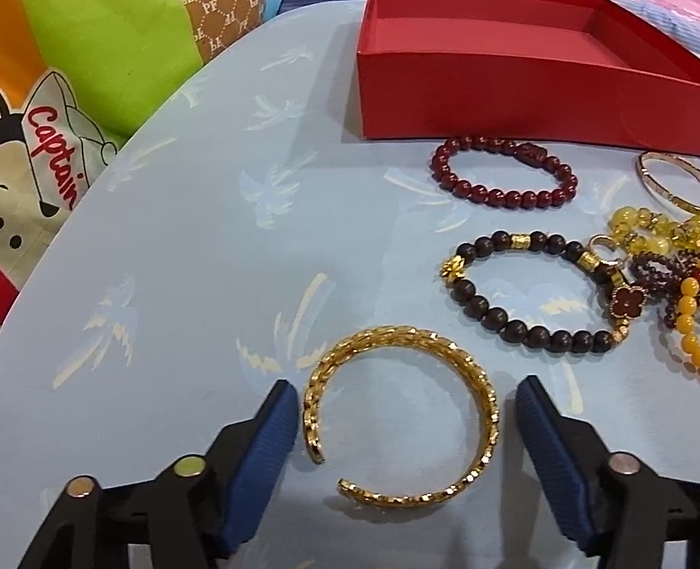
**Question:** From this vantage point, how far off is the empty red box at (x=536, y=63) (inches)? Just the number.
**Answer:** 6.2

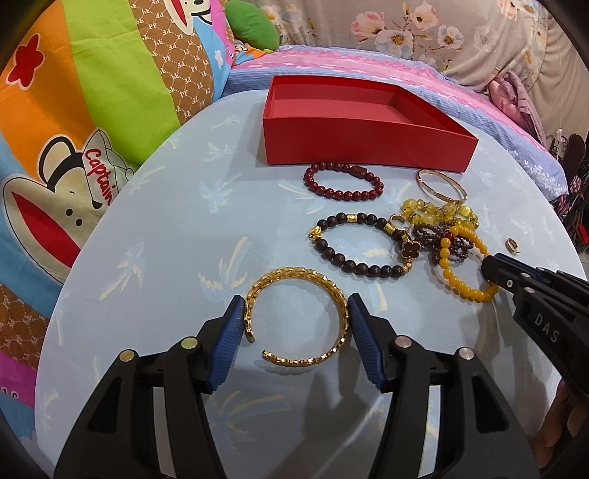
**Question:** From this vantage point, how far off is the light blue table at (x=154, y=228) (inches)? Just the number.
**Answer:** 6.3

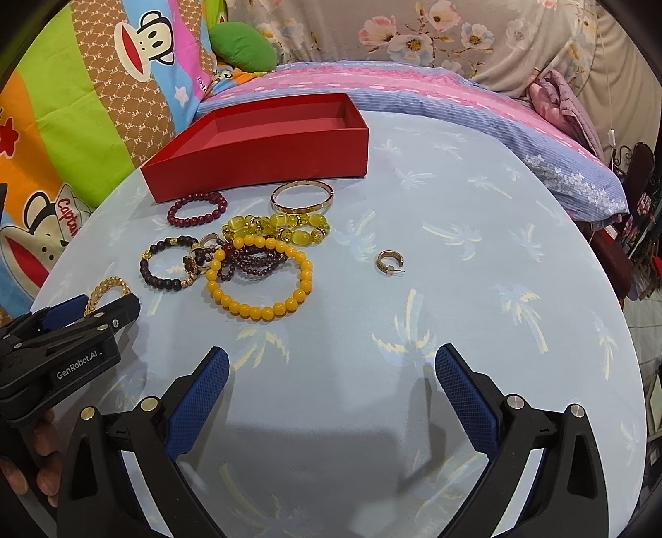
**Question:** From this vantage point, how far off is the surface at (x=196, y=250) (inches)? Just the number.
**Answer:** 6.8

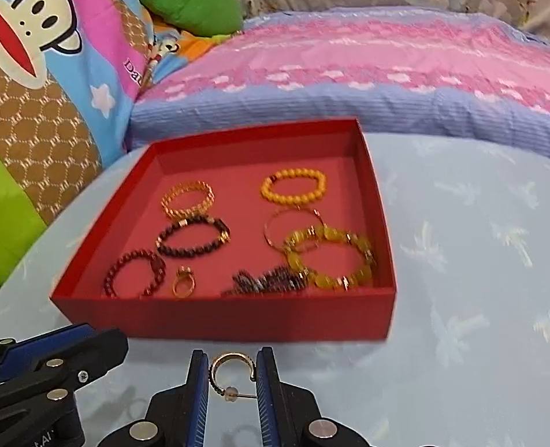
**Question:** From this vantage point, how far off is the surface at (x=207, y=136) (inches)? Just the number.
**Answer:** 15.5

